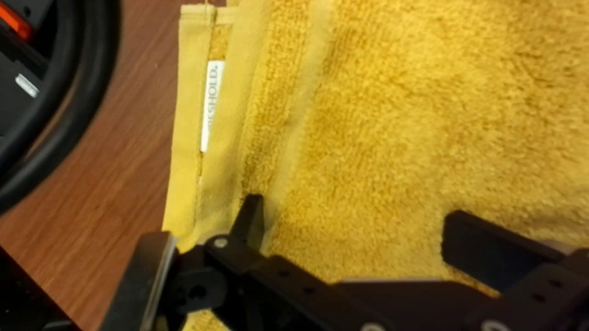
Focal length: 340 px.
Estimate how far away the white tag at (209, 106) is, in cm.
16.8
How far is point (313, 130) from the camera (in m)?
0.154
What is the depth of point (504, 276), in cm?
8.8
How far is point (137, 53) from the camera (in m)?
0.181
